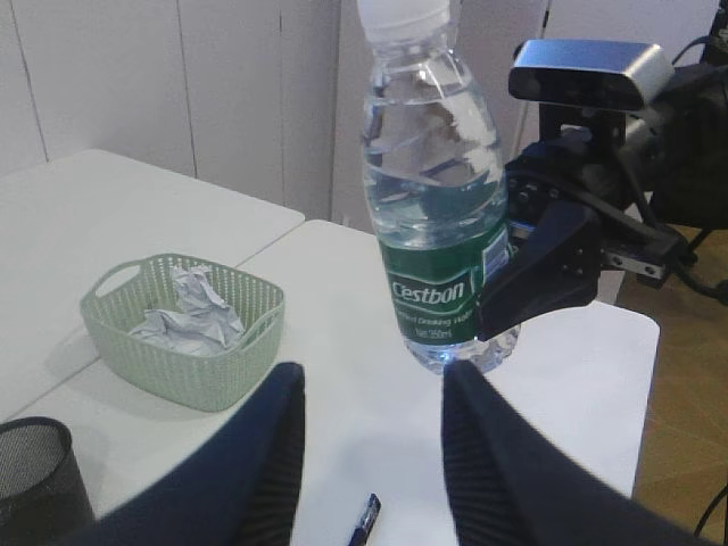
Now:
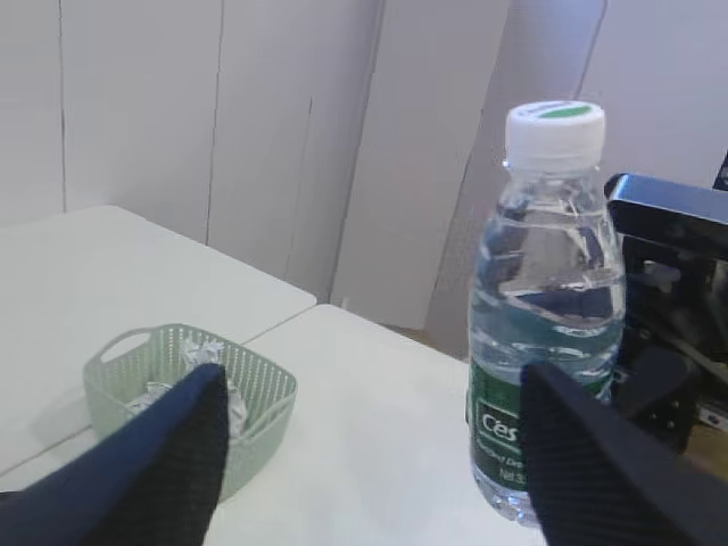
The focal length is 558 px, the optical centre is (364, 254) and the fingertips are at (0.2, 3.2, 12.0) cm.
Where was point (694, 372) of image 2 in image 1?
[592, 220]
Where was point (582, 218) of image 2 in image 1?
[444, 87]
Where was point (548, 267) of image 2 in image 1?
[422, 144]
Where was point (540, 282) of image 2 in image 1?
[416, 158]
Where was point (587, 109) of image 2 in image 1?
out of view
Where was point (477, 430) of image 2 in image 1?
[393, 300]
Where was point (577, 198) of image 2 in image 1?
[435, 65]
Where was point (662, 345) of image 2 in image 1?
[566, 199]
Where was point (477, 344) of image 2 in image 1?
[379, 227]
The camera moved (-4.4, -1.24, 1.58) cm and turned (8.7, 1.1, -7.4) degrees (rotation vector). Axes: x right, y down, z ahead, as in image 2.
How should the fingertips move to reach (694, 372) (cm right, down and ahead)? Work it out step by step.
Same point in image 1: (592, 220)
Lens distortion: small
Corrected for the turn = (592, 220) rotated by (-8.7, -1.1, 7.4) degrees = (578, 334)
Shift in x = 578 - 694 = -116 px
Pixels from centre = 578 - 364 = 214 px
Depth = (focal length * move right - pixels from centre * move ahead) / shift = (558 * (-4.4) - 214 * 1.58) / (-116) = (-2455.2 - 338.12) / (-116) = -2793.32 / (-116) = 24.1 cm
Right of the camera ≈ 14.1 cm
Down from the camera ≈ 5.0 cm
Offset = (right, down, depth) - fingertips = (14.1, 5.0, 24.1) - (0.2, 3.2, 12.0) = (13.9, 1.8, 12.1) cm
Between the fingers? no
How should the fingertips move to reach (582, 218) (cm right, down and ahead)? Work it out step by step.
Same point in image 1: (444, 87)
Lens distortion: small
Corrected for the turn = (444, 87) rotated by (-8.7, -1.1, 7.4) degrees = (446, 187)
Shift in x = 446 - 582 = -136 px
Pixels from centre = 446 - 364 = 82 px
Depth = (focal length * move right - pixels from centre * move ahead) / shift = (558 * (-4.4) - 82 * 1.58) / (-136) = (-2455.2 - 129.56) / (-136) = -2584.76 / (-136) = 19.0 cm
Right of the camera = (x - centre x) * depth / focal length = (582 - 364) * 19.0 / 558 = 7.4 cm
Down from the camera = (y - centre y) * depth / focal length = (218 - 254) * 19.0 / 558 = -1.2 cm
Offset = (right, down, depth) - fingertips = (7.4, -1.2, 19.0) - (0.2, 3.2, 12.0) = (7.2, -4.4, 7.0) cm
Between the fingers? no
